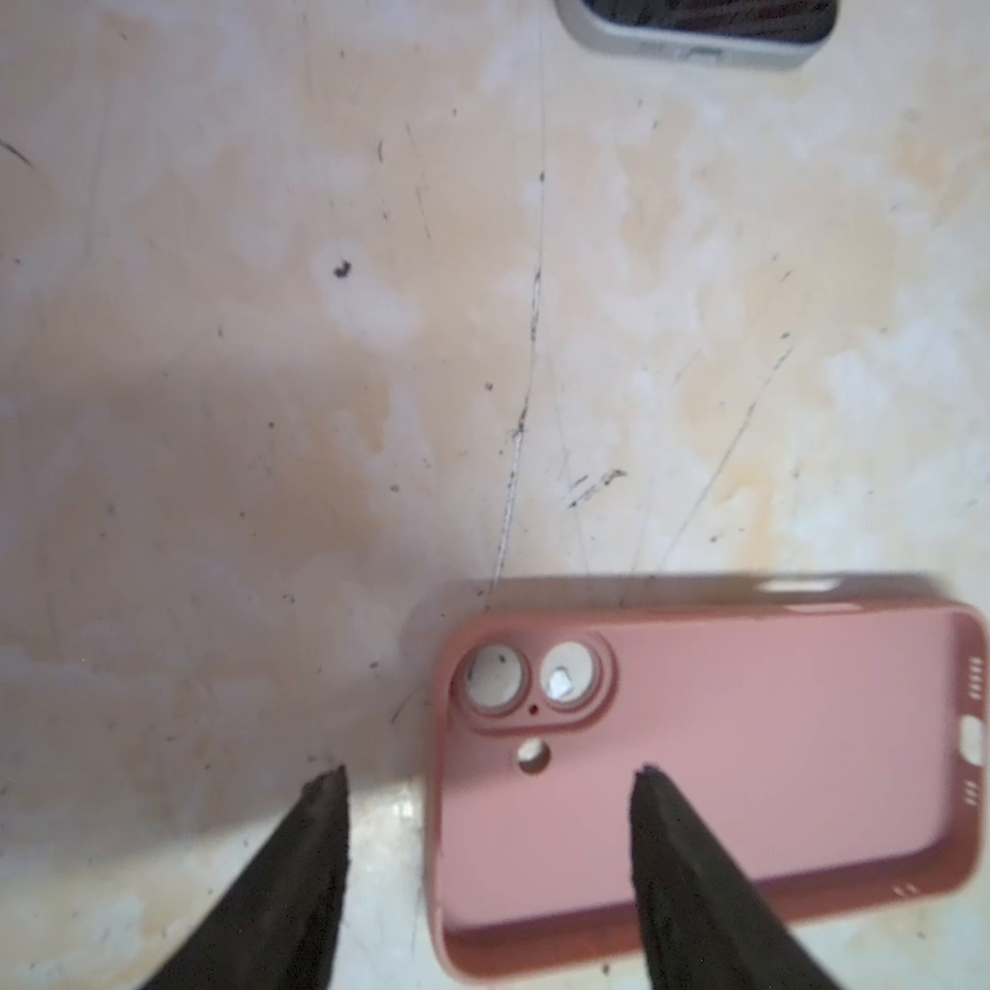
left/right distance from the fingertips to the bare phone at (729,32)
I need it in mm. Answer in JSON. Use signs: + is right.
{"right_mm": 57}
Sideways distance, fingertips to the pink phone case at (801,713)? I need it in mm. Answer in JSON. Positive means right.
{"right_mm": 83}
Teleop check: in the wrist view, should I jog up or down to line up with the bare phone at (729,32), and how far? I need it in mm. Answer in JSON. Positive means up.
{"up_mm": 118}
